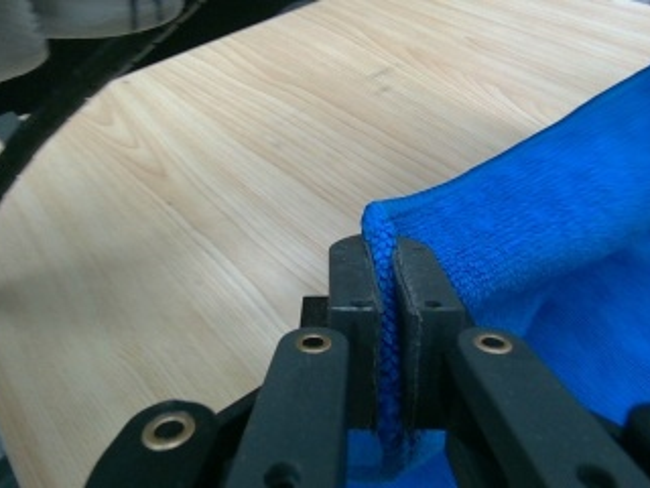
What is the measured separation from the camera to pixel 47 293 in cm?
22.5

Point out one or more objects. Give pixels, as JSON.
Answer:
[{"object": "blue cloth", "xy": [559, 204]}]

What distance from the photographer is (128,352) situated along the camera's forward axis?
20.1 centimetres

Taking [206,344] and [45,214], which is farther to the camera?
[45,214]

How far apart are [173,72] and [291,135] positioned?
0.141 meters

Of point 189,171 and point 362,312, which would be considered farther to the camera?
point 189,171

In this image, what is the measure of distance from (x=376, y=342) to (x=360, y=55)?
0.348 m

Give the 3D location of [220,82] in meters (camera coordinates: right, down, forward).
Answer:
(-0.084, -0.130, 0.355)

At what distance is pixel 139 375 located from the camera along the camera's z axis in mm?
194

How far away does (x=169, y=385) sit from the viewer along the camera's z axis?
190 millimetres

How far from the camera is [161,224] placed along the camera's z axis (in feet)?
0.833

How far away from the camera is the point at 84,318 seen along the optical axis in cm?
21.5

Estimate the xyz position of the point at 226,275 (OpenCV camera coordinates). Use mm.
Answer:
(-50, 16, 228)

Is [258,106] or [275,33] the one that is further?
[275,33]

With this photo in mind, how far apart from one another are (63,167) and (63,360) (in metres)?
0.148

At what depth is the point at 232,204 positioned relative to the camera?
0.262 meters

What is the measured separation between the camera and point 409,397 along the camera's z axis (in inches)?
3.08

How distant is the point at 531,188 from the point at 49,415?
208 mm
